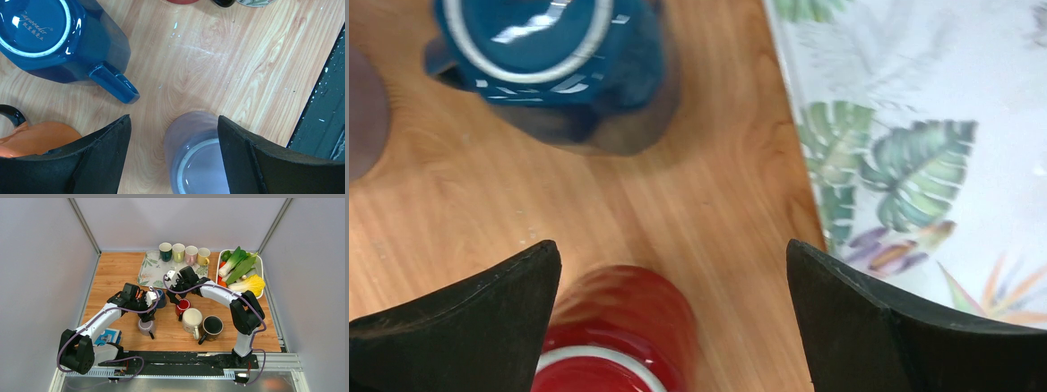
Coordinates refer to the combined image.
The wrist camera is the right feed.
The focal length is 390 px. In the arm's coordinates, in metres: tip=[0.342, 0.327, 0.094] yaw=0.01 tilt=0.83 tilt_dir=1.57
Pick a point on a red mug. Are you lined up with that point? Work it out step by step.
Red mug: pixel (611, 352)
Spot straight below the gripper: (664, 230)
Offset right in the image ~ -0.018 m
Offset up in the image ~ -0.036 m
Image right, in the arm's axes = (cos(yaw), sin(yaw)) = (cos(0.01), sin(0.01)) = (1.000, 0.010)
Image up, in the arm's axes = (-sin(yaw), cos(yaw)) = (-0.010, 1.000)
Move = offset right * image right + offset up * image up = -0.018 * (1.000, 0.010) + (-0.036) * (-0.010, 1.000) = (-0.018, -0.036) m
New position = tip + move = (0.342, 0.327) + (-0.018, -0.036) = (0.324, 0.291) m
Distance to move = sqrt((-0.018)**2 + (-0.036)**2) = 0.040 m
Lined up (within 0.02 m)? 0.040 >= 0.02, so no
